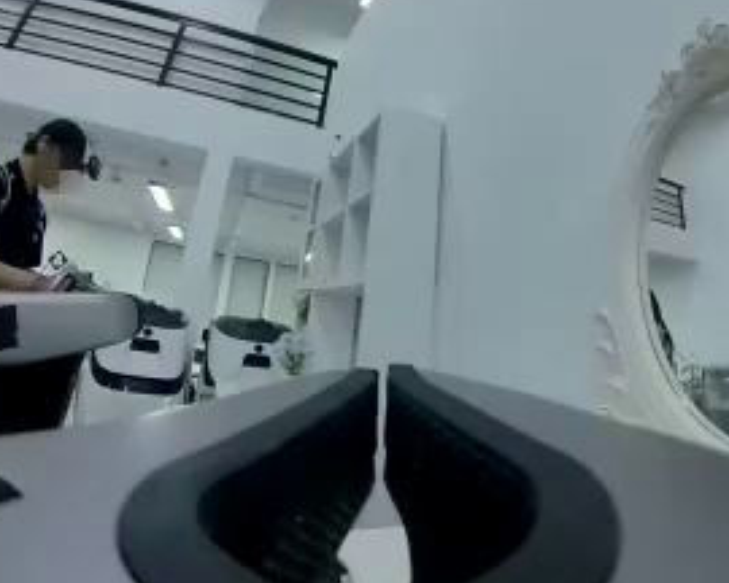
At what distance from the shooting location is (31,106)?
269.4 cm

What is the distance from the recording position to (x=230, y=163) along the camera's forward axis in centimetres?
327.5

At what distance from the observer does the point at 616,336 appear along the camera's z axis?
660 mm

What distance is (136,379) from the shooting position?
7.262 ft

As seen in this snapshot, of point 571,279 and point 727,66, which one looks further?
point 571,279

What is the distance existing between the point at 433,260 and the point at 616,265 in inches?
29.02

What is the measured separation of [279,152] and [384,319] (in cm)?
262.6

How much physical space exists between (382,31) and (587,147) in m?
2.189

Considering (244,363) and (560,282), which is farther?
(244,363)

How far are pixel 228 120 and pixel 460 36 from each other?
2.554 m

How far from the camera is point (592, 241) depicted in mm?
761

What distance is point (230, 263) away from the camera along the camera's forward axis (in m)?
5.585

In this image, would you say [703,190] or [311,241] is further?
[311,241]

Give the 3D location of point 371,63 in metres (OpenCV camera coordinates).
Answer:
(0.030, -1.555, 2.501)

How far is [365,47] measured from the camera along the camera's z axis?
8.884 ft

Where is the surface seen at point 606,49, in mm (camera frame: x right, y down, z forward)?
(543, -508, 701)

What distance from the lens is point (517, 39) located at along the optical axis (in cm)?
101.6

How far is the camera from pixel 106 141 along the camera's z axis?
330.9 centimetres

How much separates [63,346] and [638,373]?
738 mm

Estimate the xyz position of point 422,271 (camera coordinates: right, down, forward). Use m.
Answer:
(0.190, -0.063, 1.348)

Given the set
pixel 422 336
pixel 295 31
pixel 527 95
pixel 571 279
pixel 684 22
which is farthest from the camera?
pixel 295 31

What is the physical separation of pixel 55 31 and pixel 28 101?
0.831 meters

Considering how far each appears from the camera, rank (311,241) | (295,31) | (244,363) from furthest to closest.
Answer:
(295,31), (244,363), (311,241)
